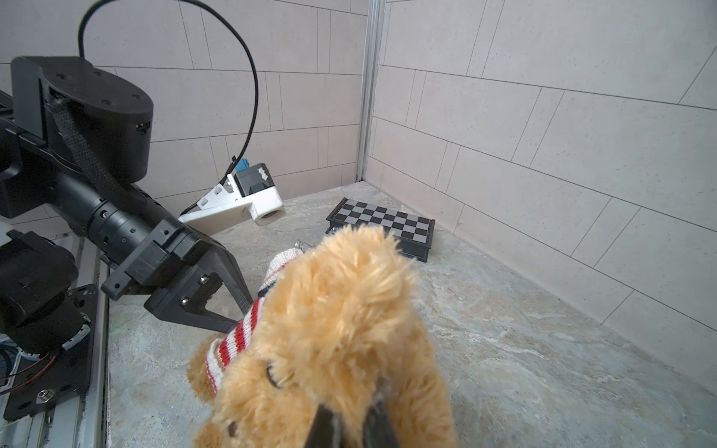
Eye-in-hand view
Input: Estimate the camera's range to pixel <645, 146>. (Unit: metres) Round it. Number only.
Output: 0.39
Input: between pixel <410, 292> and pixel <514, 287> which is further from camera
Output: pixel <514, 287>
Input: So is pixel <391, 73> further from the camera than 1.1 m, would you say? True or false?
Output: False
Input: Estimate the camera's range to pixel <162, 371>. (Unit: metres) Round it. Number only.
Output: 0.34
